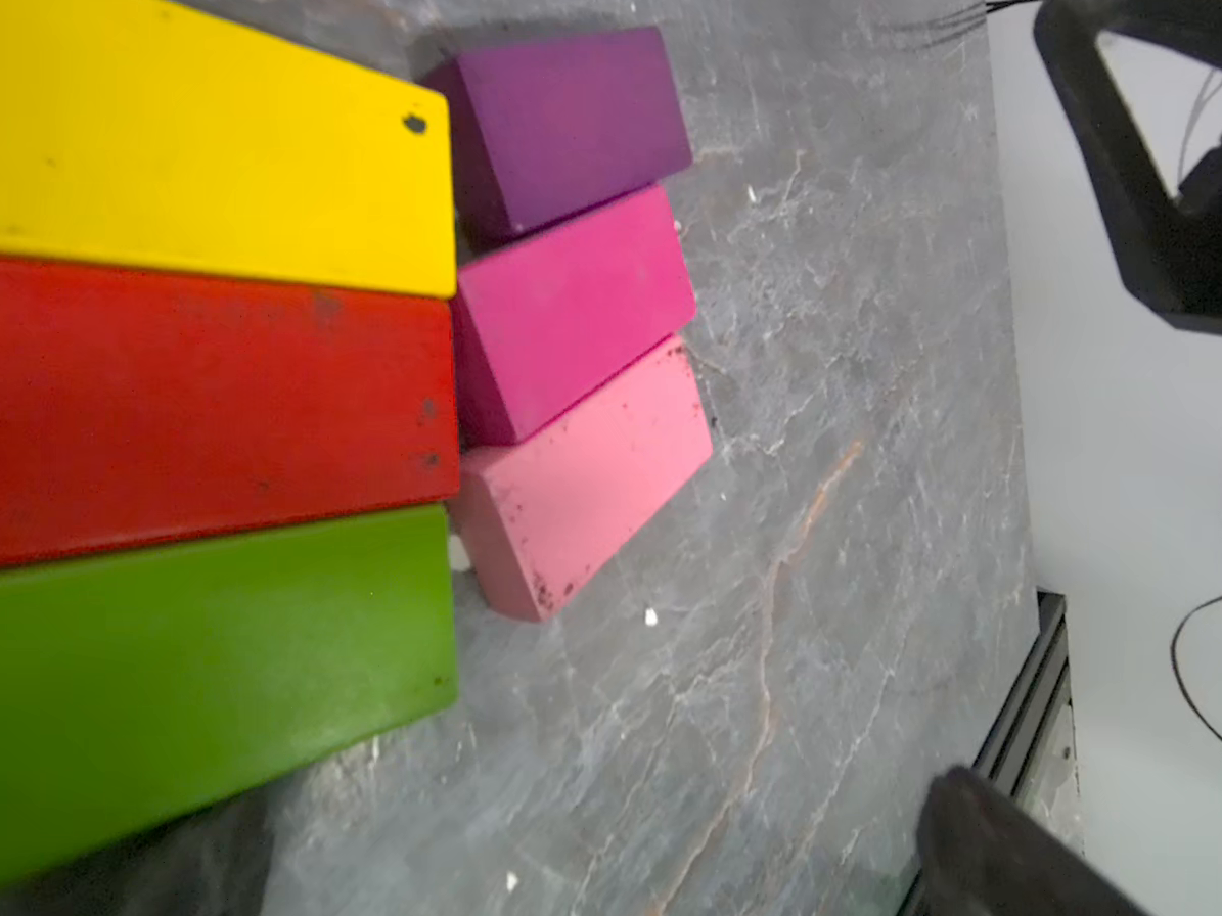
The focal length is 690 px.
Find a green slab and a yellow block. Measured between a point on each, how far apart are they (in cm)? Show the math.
Green slab: pixel (122, 686), depth ~ 7.5 cm
Yellow block: pixel (136, 132), depth ~ 7.8 cm
Gap across the image ~ 5.8 cm
Depth gap = 7.8 - 7.5 = 0.3 cm
Total distance = sqrt(gap across the image**2 + depth gap**2) = sqrt(5.8**2 + 0.3**2) = 5.8 cm
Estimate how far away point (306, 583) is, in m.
0.090
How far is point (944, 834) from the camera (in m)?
0.089
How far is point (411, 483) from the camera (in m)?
0.102
